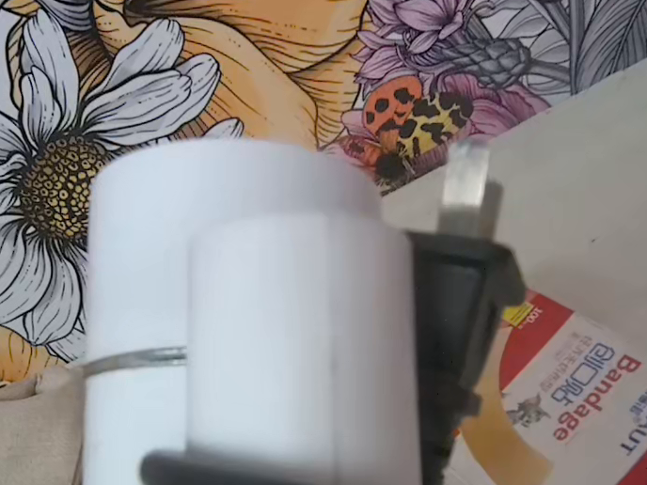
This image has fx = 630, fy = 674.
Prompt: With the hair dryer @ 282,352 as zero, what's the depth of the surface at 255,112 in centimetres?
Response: roughly 47.9 centimetres

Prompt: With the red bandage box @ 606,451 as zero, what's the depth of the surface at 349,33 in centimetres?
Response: roughly 26.2 centimetres

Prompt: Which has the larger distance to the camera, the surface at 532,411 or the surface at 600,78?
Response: the surface at 600,78

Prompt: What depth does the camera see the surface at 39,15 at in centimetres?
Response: roughly 50.3 centimetres

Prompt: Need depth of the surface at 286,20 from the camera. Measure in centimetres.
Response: roughly 52.0 centimetres

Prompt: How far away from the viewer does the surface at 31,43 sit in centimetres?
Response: roughly 51.4 centimetres

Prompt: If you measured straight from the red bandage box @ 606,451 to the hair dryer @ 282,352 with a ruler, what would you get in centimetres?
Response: roughly 23.9 centimetres

